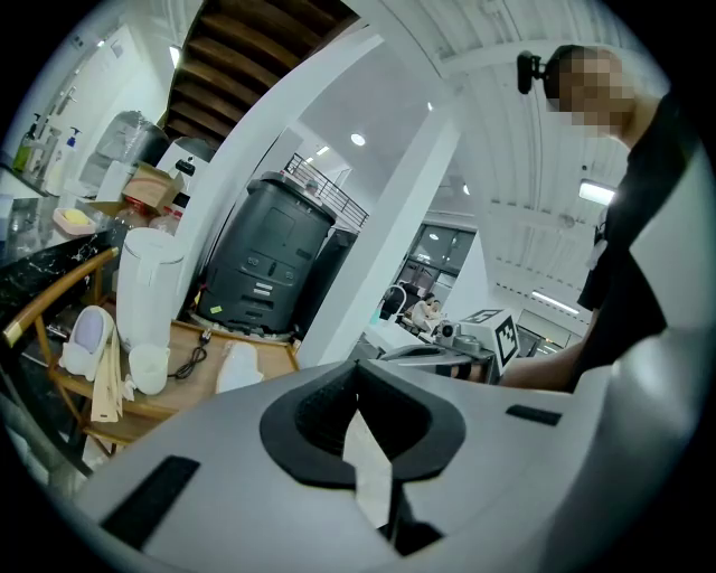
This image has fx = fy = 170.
quick q: the spot at pixel <260, 184> under 130 cm from the cam? Answer: yes
Please report the distance between the lens and the spot at pixel <388, 202>. Report lengths in centimeters. Tell me briefly. Answer: The spot at pixel <388, 202> sits 96.9 cm from the camera.
Which of the spot at pixel <470, 190> or the spot at pixel <245, 341> is the shorter distance from the camera? Answer in a sentence. Answer: Between the spot at pixel <245, 341> and the spot at pixel <470, 190>, the nearer to the camera turns out to be the spot at pixel <245, 341>.
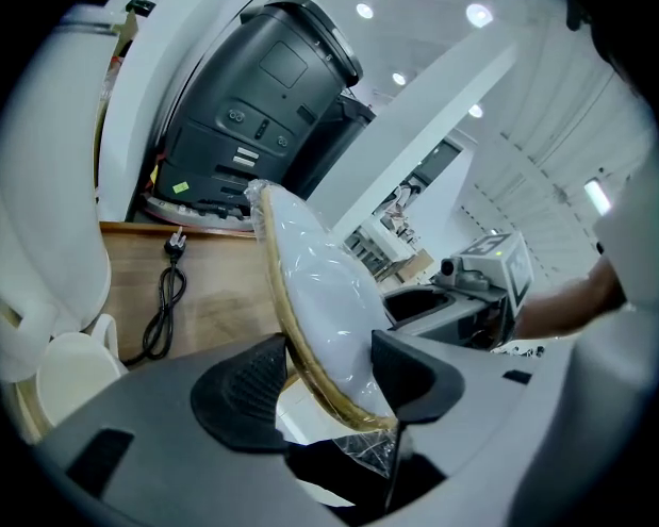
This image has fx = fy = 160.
quick q: the spot at pixel <307, 269> under 20 cm from the cam? Answer: yes
Please report the distance between the lens and the spot at pixel <452, 246>. Report lengths in centimeters. Tell me briefly. Answer: The spot at pixel <452, 246> sits 430.3 cm from the camera.
Which of the spot at pixel <336, 114> or the spot at pixel <445, 165> is the shorter distance from the camera? Answer in a sentence. Answer: Between the spot at pixel <445, 165> and the spot at pixel <336, 114>, the nearer to the camera turns out to be the spot at pixel <336, 114>.
